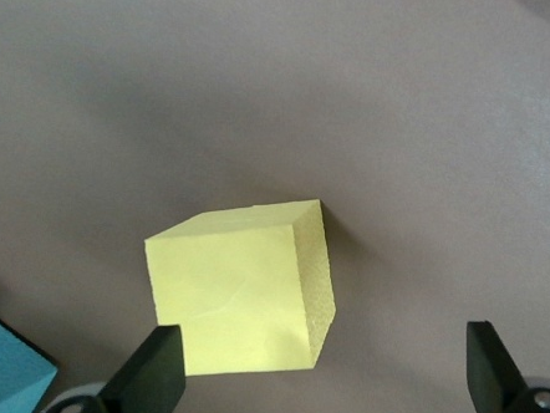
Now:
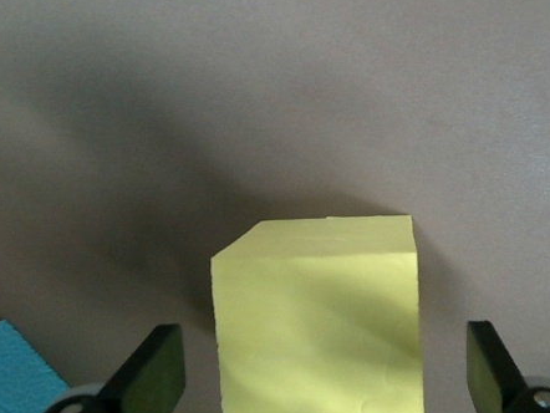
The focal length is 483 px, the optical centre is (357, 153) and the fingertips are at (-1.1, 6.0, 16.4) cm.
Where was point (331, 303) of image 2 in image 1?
[234, 267]
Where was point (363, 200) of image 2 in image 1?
[282, 191]
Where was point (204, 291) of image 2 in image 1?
[145, 266]
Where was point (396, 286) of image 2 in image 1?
[280, 251]
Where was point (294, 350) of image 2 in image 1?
[211, 305]
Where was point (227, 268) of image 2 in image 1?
[156, 246]
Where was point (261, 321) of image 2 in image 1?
[185, 285]
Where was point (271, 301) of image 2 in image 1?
[191, 269]
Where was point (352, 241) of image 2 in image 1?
[256, 221]
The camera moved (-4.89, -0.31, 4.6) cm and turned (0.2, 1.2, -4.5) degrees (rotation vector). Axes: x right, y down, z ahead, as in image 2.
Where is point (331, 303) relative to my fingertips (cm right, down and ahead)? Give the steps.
Same point in image 1: (234, 267)
Lens distortion: small
Corrected for the turn = (234, 267) rotated by (-0.2, -1.2, 4.5) degrees = (214, 259)
Parallax in x = 214 - 331 = -117 px
Pixels from centre = 214 - 357 = -143 px
Depth = (focal length * move right - pixels from centre * move ahead) / parallax = (483 * (-4.89) - (-143) * 4.6) / (-117) = (-2361.87 - (-657.8)) / (-117) = -1704.07 / (-117) = 14.6 cm
Right of the camera = (x - centre x) * depth / focal length = (331 - 357) * 14.6 / 483 = -0.8 cm
Down from the camera = (y - centre y) * depth / focal length = (303 - 153) * 14.6 / 483 = 4.5 cm
From the fingertips = (right, down, depth) - fingertips = (-0.8, 4.5, 14.6) - (-1.1, 6.0, 16.4) = (0.3, -1.5, -1.8) cm
Is that point where the fingertips would close? maybe
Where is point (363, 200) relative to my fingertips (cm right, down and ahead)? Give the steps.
Same point in image 1: (282, 191)
Lens distortion: small
Corrected for the turn = (282, 191) rotated by (-0.2, -1.2, 4.5) degrees = (269, 186)
Parallax in x = 269 - 363 = -94 px
Pixels from centre = 269 - 357 = -88 px
Depth = (focal length * move right - pixels from centre * move ahead) / parallax = (483 * (-4.89) - (-88) * 4.6) / (-94) = (-2361.87 - (-404.8)) / (-94) = -1957.07 / (-94) = 20.8 cm
Right of the camera = (x - centre x) * depth / focal length = (363 - 357) * 20.8 / 483 = 0.3 cm
Down from the camera = (y - centre y) * depth / focal length = (200 - 153) * 20.8 / 483 = 2.0 cm
From the fingertips = (right, down, depth) - fingertips = (0.3, 2.0, 20.8) - (-1.1, 6.0, 16.4) = (1.4, -4.0, 4.4) cm
Is that point where the fingertips would close? no
